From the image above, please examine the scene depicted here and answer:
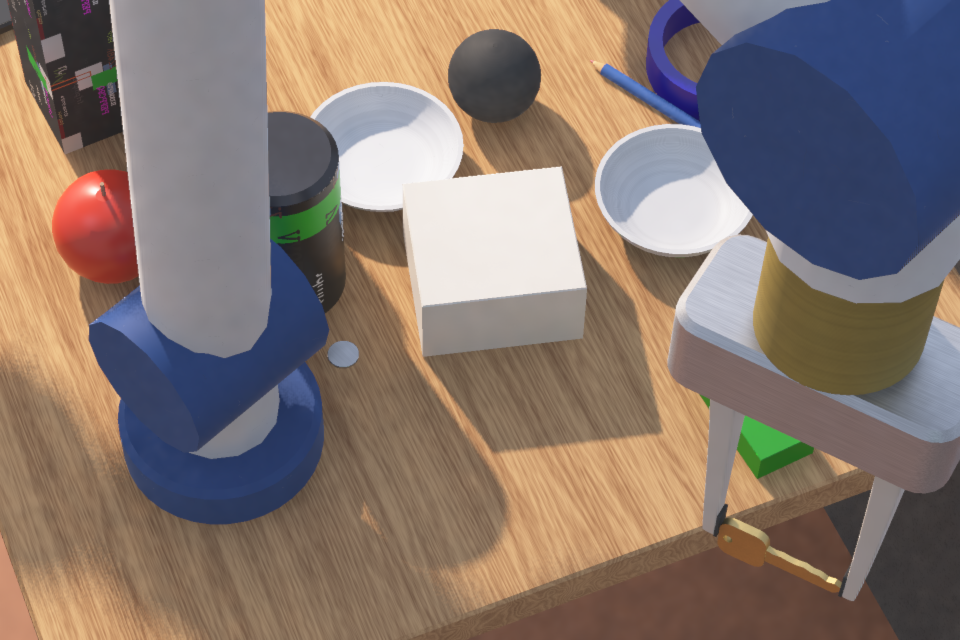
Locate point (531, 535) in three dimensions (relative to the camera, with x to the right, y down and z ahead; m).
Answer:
(0.028, 0.118, 1.334)

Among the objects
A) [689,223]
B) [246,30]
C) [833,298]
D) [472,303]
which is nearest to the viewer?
[833,298]

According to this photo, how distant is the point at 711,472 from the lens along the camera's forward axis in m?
0.94

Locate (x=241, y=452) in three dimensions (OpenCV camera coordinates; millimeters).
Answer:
(-129, 72, 1319)

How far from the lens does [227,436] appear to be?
1302 mm

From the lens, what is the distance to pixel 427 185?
4.604 feet

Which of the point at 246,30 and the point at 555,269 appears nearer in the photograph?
the point at 246,30

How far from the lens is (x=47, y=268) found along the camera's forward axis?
56.31 inches

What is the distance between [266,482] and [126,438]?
0.268 ft

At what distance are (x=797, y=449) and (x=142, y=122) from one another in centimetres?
45.5

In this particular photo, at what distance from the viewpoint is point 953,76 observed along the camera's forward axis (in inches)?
27.61

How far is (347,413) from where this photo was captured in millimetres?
1377

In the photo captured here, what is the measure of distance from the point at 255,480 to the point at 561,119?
328 mm

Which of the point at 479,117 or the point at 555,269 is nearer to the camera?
the point at 555,269

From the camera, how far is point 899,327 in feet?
2.62

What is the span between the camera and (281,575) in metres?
1.32

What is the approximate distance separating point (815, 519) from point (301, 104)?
37.34 inches
